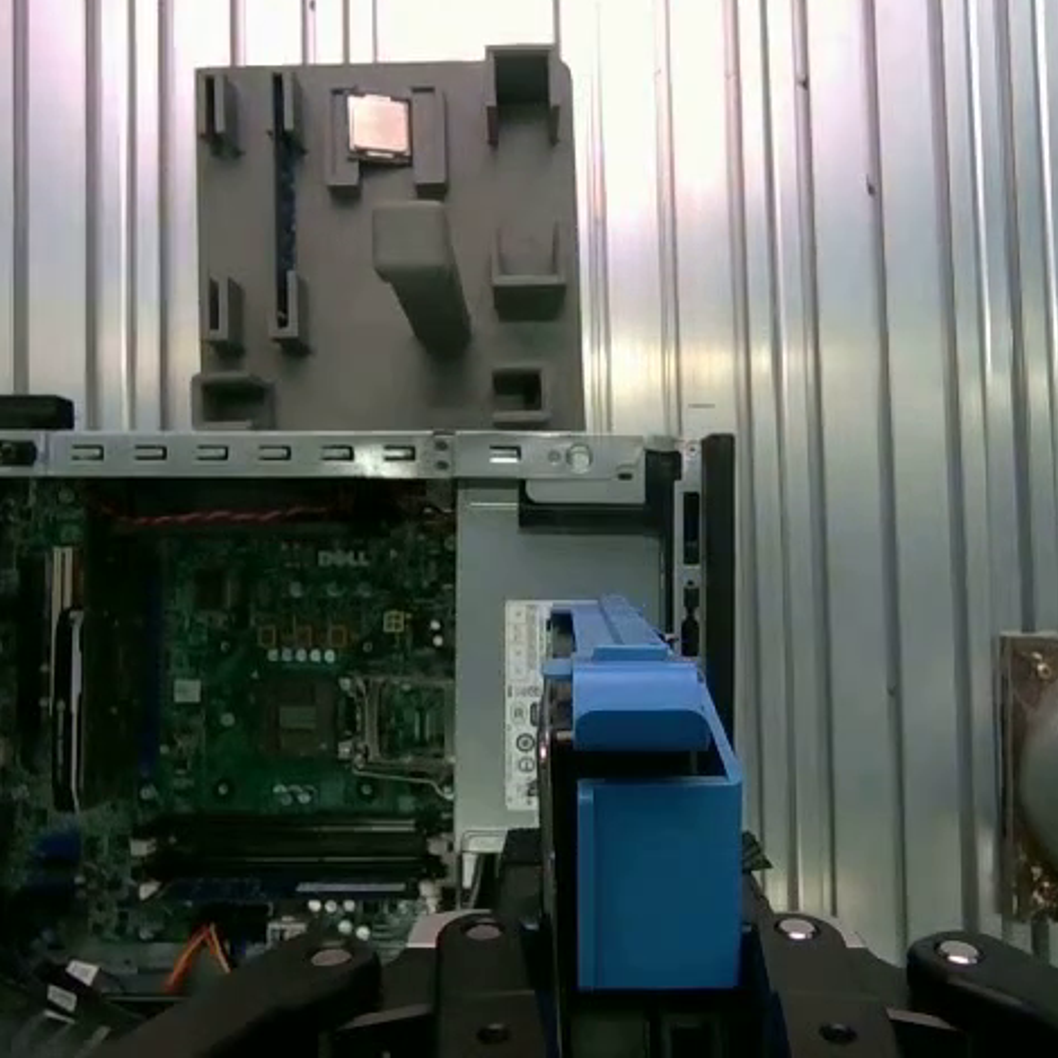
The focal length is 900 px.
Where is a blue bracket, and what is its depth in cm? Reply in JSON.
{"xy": [657, 838], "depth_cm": 11.3}
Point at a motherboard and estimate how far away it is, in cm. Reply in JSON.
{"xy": [222, 754], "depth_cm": 46.7}
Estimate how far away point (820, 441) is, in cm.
50.7
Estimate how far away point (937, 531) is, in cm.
50.5
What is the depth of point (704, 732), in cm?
11.4
